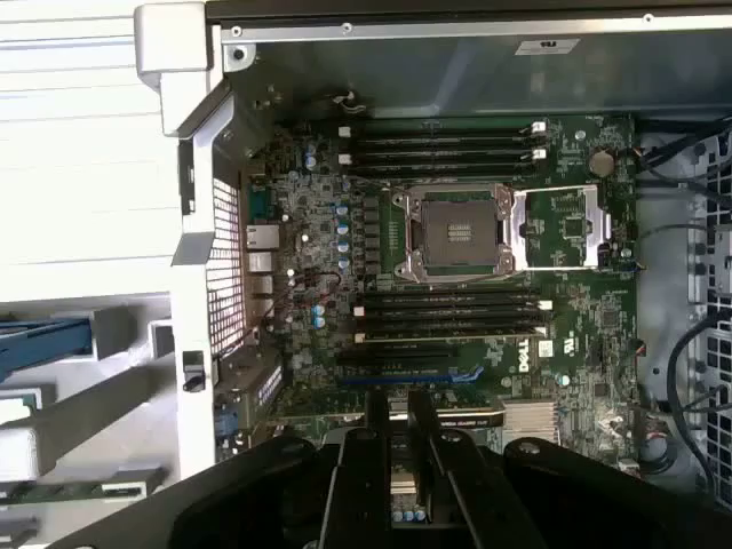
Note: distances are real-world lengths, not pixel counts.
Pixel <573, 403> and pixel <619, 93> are 9 in apart.
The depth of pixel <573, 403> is 14 in.
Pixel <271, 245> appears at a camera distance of 13 in.
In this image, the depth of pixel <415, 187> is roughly 14 in.
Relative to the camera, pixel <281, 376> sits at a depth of 14 in.
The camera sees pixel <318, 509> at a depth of 4 in.
